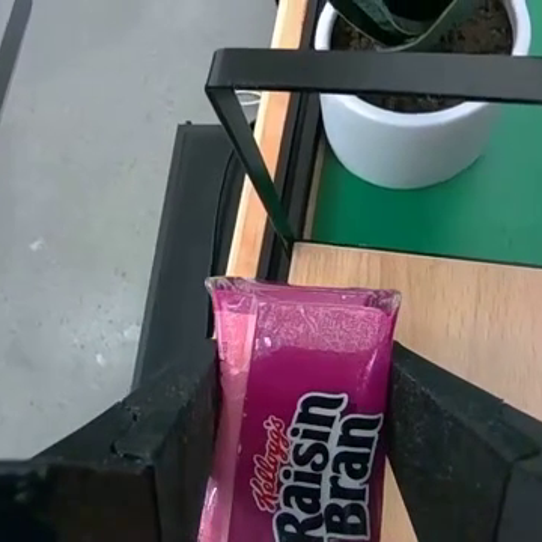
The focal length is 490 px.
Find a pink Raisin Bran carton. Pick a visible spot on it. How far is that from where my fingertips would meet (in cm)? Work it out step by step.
Where the fingertips would meet: at (297, 360), depth ≈ 11.0 cm
Pink Raisin Bran carton: at (303, 336), depth ≈ 9.5 cm
Forward = object depth − fingertip depth = 9.5 − 11.0 = -1.5 cm
Right of the fingertips ≈ 0.0 cm
Down from the fingertips ≈ -0.7 cm
Straight-line distance = √(forward² + right² + down²) = √((-1.5)² + 0.0² + (-0.7)²) = 1.7 cm
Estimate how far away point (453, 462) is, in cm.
7.0
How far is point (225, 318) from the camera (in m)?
0.100
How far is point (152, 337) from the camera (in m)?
0.637
